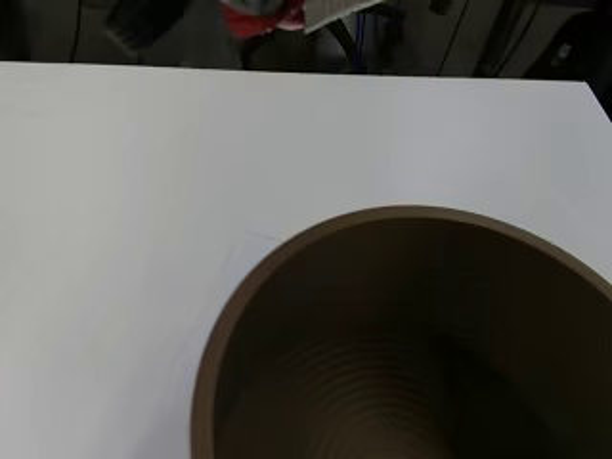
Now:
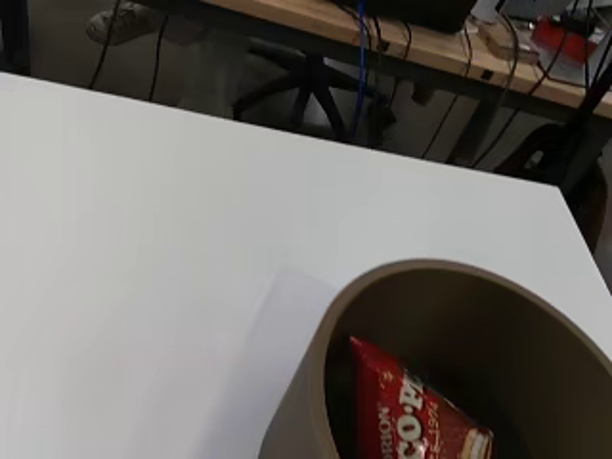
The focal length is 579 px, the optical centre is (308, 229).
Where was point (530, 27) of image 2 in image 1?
out of view
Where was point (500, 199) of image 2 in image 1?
[521, 108]
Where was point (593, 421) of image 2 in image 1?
out of view
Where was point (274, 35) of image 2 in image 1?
out of view
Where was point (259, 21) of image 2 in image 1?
out of view
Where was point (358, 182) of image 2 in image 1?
[351, 116]
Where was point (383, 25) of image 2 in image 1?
out of view
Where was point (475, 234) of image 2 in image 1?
[493, 154]
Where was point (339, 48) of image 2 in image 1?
out of view
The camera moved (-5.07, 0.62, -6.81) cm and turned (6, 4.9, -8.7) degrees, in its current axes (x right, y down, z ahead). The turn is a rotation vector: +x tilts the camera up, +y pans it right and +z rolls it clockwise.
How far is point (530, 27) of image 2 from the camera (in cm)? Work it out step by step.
In image 1: out of view, so can't triangulate
Estimated depth ~ 126.7 cm
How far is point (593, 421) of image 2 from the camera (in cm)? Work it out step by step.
In image 1: out of view, so can't triangulate
Estimated depth ~ 30.9 cm
